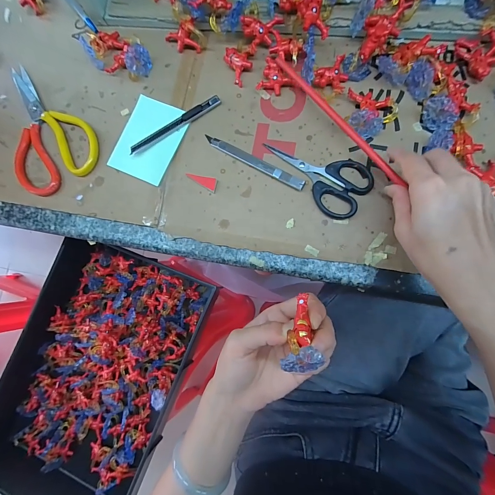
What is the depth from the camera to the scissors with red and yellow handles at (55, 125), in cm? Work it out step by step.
Edge pixels: (25, 69), (28, 191)
True size parallel to the image plane ≈ 16.0 cm
Apparent size = √((28 - 25)² + (191 - 69)²) = 122 px
Focal length ≈ 260 px
Distance from the camera = focal length · true size / apparent size = 260 · 16.0 / 122 = 34.1 cm
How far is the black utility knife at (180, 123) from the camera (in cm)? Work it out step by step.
Edge pixels: (130, 151), (219, 98)
True size parallel to the image plane ≈ 12.7 cm
Apparent size = √((219 - 130)² + (151 - 98)²) = 104 px
Distance from the camera = focal length · true size / apparent size = 260 · 12.7 / 104 = 31.8 cm
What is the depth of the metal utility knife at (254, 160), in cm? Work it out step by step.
Edge pixels: (206, 139), (303, 187)
True size parallel to the image plane ≈ 12.6 cm
Apparent size = √((303 - 206)² + (187 - 139)²) = 108 px
Distance from the camera = focal length · true size / apparent size = 260 · 12.6 / 108 = 30.3 cm
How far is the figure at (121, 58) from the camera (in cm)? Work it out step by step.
Edge pixels: (75, 37), (148, 51)
True size parallel to the image plane ≈ 9.5 cm
Apparent size = √((148 - 75)² + (51 - 37)²) = 74 px
Distance from the camera = focal length · true size / apparent size = 260 · 9.5 / 74 = 33.4 cm
